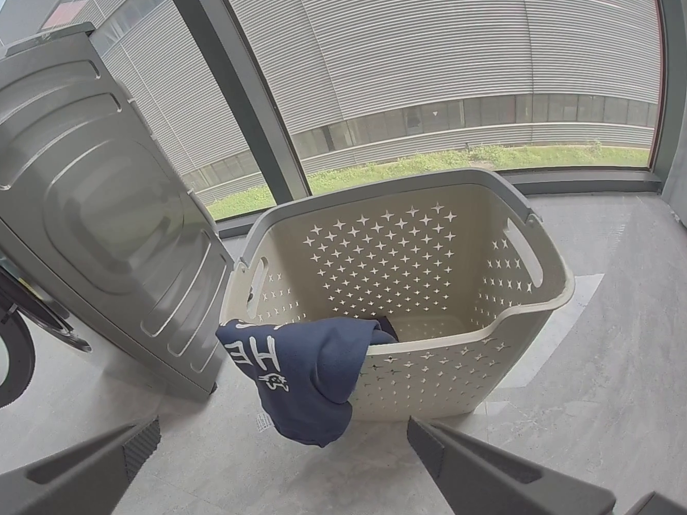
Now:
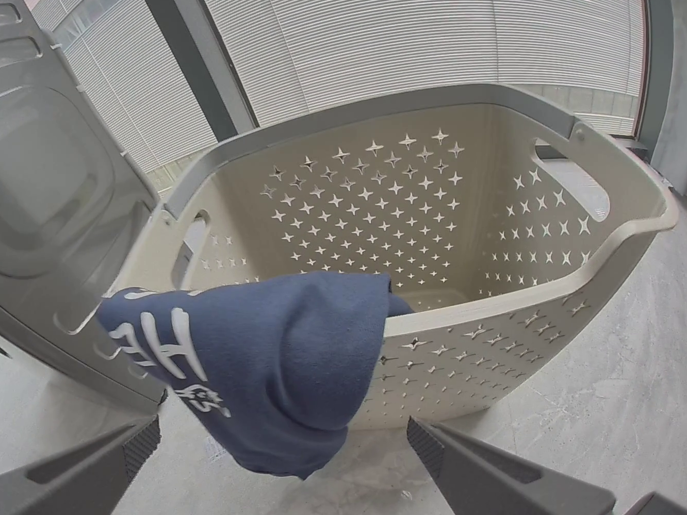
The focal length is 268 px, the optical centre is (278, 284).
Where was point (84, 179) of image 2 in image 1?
[162, 216]
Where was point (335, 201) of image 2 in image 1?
[358, 249]
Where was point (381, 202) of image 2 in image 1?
[393, 251]
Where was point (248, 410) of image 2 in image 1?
[300, 387]
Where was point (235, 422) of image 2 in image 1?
[290, 395]
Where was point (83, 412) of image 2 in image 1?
[138, 399]
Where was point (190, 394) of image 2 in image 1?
[266, 378]
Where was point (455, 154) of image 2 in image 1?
[449, 219]
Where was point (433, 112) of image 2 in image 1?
[433, 190]
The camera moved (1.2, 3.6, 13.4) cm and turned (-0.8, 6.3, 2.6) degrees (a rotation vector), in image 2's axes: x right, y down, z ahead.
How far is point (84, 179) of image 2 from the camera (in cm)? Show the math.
In image 1: (162, 216)
Lens distortion: too large to triangulate
Estimated depth ≈ 37.0 cm
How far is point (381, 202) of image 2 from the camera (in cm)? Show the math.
In image 1: (393, 251)
Lens distortion: too large to triangulate
Estimated depth ≈ 33.5 cm
